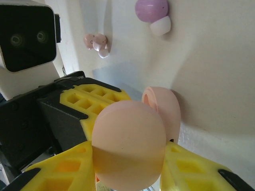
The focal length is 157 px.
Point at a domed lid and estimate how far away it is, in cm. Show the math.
Position in the image: (128, 138)
Endpoints: (92, 145), (165, 145)
Span in the image = 165 - 92 = 73 px
True span ~ 3.7 cm
Distance from the camera = focal length * true span / span in the image = 157 * 3.7 / 73 = 8.0 cm
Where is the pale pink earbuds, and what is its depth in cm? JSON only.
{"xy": [96, 41], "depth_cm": 17.6}
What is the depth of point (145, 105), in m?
0.081
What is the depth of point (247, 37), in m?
0.063
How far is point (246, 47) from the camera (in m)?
0.064
